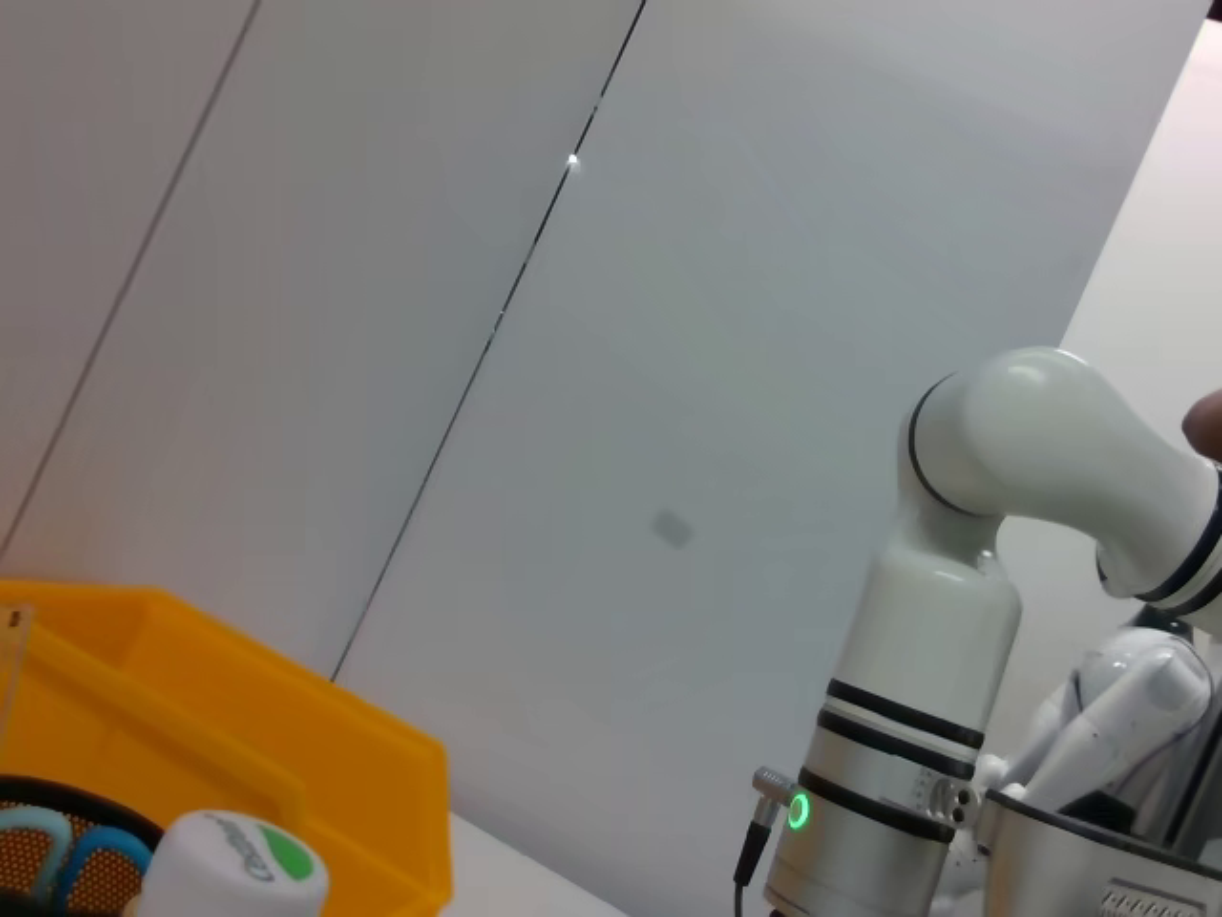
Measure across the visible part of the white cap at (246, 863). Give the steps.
Actual span ≈ 3.1 cm
Opposite edges: (151, 863), (323, 863)
Span in pixels = 323 − 151 = 172 px
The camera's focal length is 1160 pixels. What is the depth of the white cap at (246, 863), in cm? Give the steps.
Depth = focal length × actual span ÷ span in pixels = 1160 × 3.1 ÷ 172 = 20.9 cm
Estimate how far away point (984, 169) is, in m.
0.870
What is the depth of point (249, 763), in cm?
43.5
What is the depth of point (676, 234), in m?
0.913
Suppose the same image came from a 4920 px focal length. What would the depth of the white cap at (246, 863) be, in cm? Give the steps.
Depth = focal length × actual span ÷ span in pixels = 4920 × 3.1 ÷ 172 = 88.7 cm
